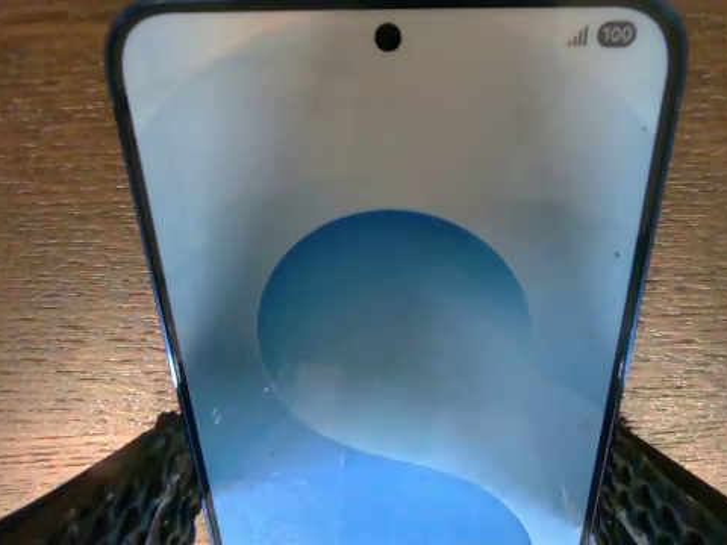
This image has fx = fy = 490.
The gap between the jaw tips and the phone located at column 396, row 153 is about 57 mm.
